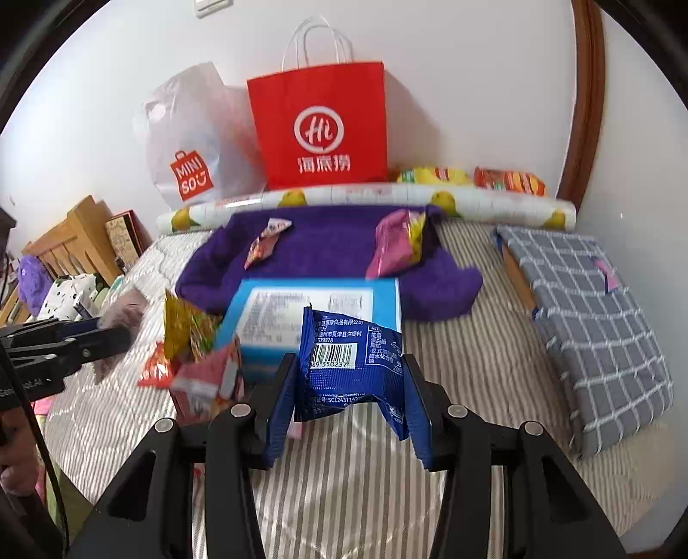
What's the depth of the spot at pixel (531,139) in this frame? 16.6 inches
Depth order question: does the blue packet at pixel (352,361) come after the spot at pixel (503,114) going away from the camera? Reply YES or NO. NO
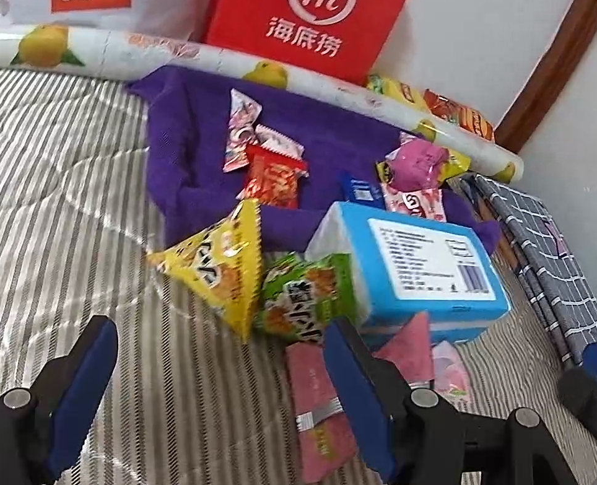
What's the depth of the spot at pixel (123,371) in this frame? 7.0 inches
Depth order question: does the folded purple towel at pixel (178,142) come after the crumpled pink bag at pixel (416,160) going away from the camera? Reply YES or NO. NO
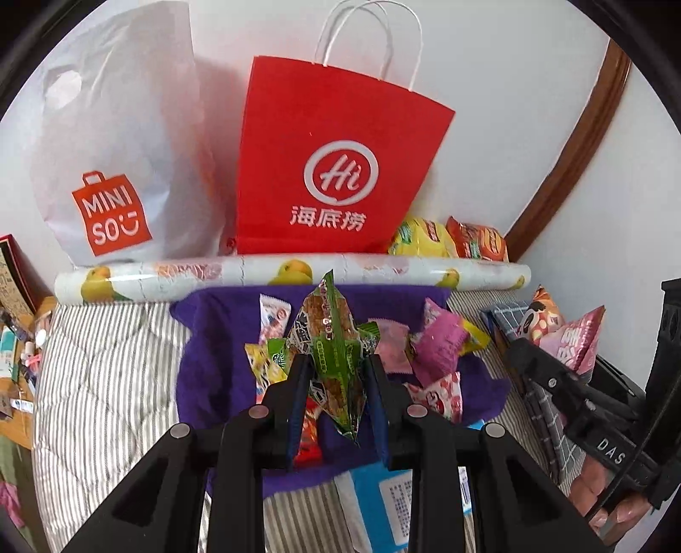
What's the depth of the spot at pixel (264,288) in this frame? 11.5 inches
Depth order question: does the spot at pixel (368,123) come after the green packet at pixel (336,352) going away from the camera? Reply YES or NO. YES
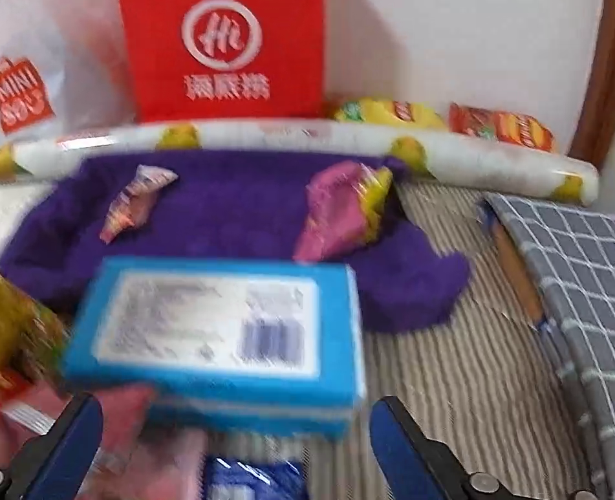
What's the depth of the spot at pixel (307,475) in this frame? 7.6 inches
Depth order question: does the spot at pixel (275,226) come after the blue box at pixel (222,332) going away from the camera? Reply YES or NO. YES
